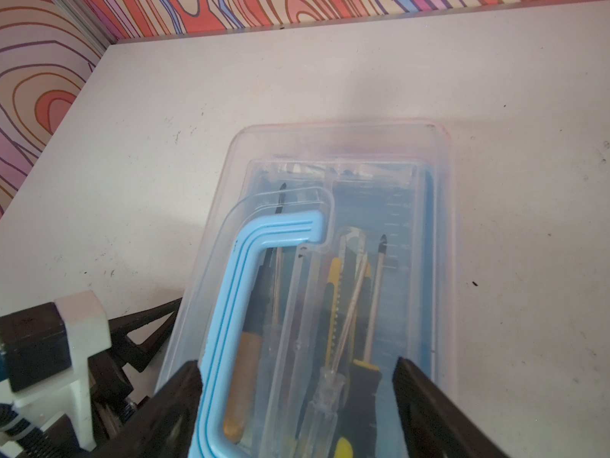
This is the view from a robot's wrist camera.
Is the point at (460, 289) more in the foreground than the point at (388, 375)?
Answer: no
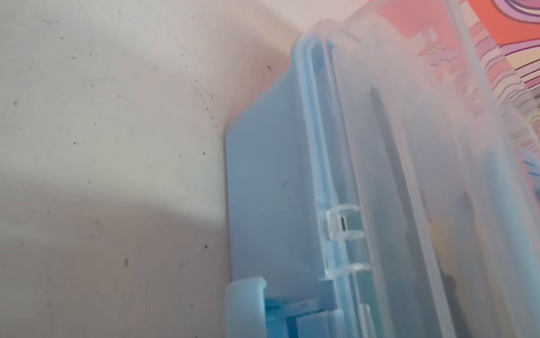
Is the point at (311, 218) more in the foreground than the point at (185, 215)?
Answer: yes
